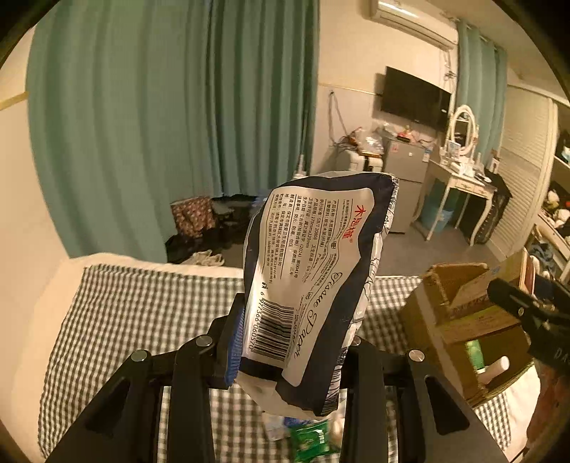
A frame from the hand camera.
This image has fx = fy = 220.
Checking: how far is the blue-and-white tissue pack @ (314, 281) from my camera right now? 8.9 centimetres
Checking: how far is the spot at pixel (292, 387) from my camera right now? 7.8 centimetres
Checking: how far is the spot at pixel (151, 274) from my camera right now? 45.7 centimetres
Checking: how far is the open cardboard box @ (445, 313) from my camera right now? 25.9 centimetres
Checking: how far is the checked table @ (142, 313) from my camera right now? 38.8 centimetres
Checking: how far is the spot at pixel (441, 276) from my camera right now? 34.8 centimetres
